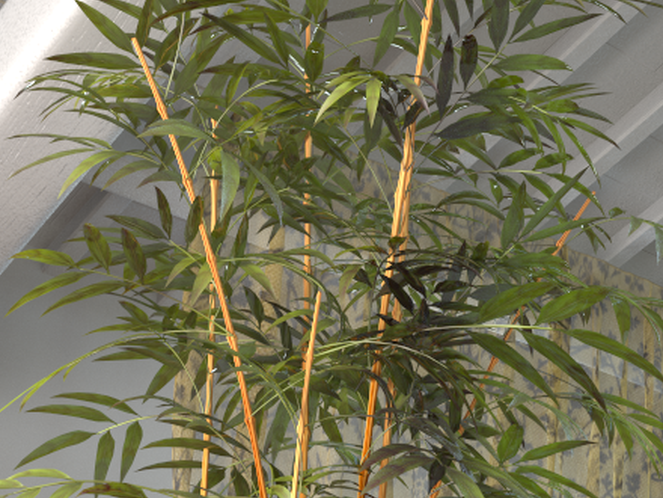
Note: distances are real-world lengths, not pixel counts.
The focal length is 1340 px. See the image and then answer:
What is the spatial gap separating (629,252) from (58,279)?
3.01 metres

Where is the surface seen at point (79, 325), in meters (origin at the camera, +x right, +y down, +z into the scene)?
(-0.80, 0.24, 4.22)

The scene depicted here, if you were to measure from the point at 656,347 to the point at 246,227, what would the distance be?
7487 mm

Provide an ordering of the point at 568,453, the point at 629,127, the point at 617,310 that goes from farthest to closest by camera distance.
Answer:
the point at 568,453 → the point at 629,127 → the point at 617,310

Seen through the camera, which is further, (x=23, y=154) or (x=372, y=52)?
(x=372, y=52)

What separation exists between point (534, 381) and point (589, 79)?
2251 mm

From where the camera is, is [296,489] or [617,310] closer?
[296,489]

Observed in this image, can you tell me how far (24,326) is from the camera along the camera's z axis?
161 inches

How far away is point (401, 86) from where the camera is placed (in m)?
3.93

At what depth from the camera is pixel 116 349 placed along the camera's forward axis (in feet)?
14.1

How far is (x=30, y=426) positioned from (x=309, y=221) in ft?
6.92

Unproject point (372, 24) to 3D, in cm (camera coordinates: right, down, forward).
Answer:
(12, -63, 372)

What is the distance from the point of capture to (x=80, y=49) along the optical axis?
2.85 meters

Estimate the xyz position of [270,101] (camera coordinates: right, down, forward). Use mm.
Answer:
(-178, -428, 3876)

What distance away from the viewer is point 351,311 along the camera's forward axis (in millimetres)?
9137

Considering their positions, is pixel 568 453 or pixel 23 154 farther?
pixel 568 453

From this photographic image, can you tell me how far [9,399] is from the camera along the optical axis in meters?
4.03

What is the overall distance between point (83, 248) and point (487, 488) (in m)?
2.27

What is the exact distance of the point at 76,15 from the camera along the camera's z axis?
2780 millimetres

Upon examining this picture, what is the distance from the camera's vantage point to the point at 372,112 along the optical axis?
2033mm

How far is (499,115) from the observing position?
2258 mm

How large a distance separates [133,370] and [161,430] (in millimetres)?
219

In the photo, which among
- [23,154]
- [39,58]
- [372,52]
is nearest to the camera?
[39,58]
